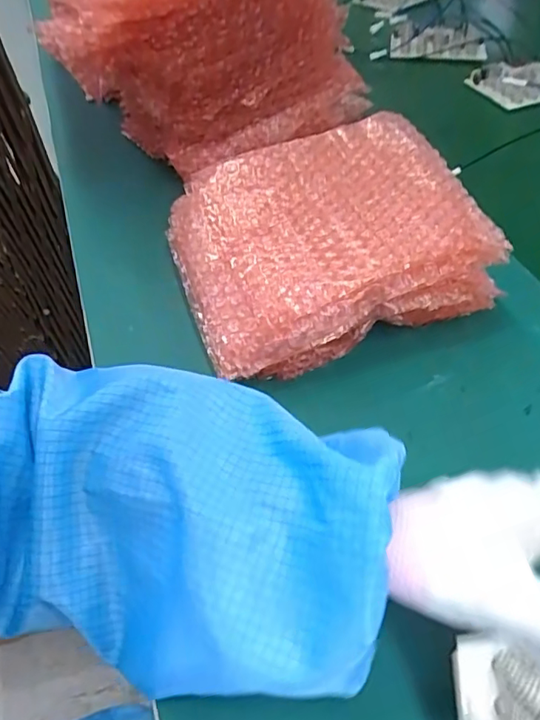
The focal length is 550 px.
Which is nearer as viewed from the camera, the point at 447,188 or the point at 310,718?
the point at 310,718

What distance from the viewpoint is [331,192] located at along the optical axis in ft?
1.375

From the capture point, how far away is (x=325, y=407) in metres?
0.377

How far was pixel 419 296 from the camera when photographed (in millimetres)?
373

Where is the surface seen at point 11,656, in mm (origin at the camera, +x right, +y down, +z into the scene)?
(-448, 515, 957)

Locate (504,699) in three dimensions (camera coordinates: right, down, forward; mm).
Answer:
(92, 132, 215)

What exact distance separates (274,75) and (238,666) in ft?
1.613

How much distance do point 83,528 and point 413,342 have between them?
25.5cm

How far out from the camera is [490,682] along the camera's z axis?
21.4 cm

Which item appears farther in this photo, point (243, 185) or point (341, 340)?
point (243, 185)

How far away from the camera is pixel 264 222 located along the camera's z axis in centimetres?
41.2

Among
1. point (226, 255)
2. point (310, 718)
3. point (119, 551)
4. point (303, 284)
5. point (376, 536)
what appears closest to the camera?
point (376, 536)

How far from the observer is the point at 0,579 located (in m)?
0.267

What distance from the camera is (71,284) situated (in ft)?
3.062

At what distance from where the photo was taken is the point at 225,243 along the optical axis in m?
0.408

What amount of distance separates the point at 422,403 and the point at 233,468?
0.164 metres

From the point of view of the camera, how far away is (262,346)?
36.7 cm

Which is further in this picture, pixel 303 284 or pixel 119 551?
pixel 303 284

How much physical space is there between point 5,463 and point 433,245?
0.932 feet

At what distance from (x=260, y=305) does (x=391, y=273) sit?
88 millimetres

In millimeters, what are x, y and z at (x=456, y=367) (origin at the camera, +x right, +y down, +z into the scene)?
(132, 5, 390)

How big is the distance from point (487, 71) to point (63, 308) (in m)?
0.733

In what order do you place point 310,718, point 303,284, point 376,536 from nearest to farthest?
point 376,536, point 310,718, point 303,284
